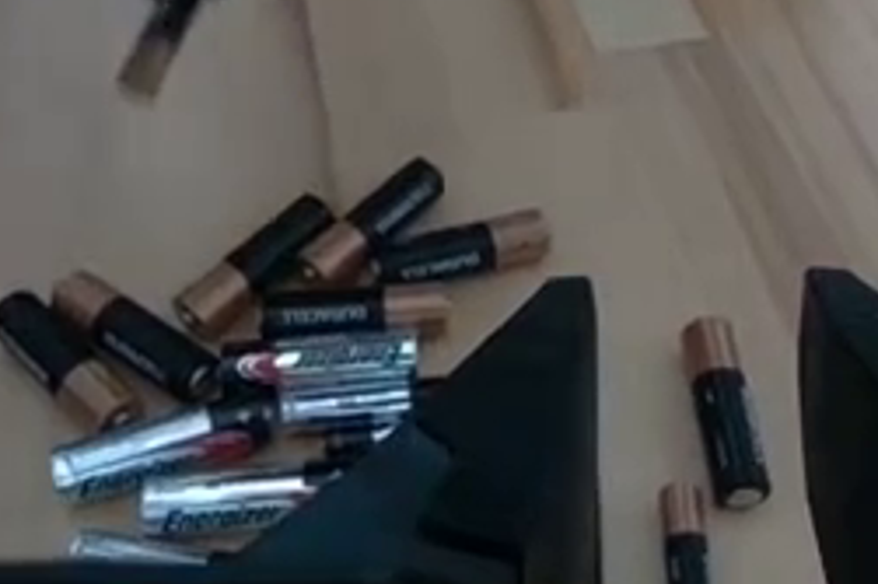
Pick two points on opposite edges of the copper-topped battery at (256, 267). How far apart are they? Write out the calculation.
True size ≈ 4.9 cm
Endpoints: (183, 326), (328, 211)
Apparent size = √((328 − 183)² + (326 − 211)²) = 185 px
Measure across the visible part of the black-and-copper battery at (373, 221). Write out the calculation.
True size ≈ 4.7 cm
Endpoints: (311, 278), (433, 168)
Apparent size = √((433 − 311)² + (278 − 168)²) = 164 px
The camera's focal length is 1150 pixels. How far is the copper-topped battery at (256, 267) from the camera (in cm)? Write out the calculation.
Depth = focal length × true size ÷ apparent size = 1150 × 4.9 ÷ 185 = 30.5 cm
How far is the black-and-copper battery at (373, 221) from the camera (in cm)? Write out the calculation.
Depth = focal length × true size ÷ apparent size = 1150 × 4.7 ÷ 164 = 33.0 cm
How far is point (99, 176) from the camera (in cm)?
33.7
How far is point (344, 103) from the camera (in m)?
0.366
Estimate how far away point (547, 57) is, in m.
0.387
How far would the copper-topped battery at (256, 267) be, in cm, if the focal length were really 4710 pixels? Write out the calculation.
Depth = focal length × true size ÷ apparent size = 4710 × 4.9 ÷ 185 = 124.8 cm
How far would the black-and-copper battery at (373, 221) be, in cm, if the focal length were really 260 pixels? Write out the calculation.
Depth = focal length × true size ÷ apparent size = 260 × 4.7 ÷ 164 = 7.5 cm
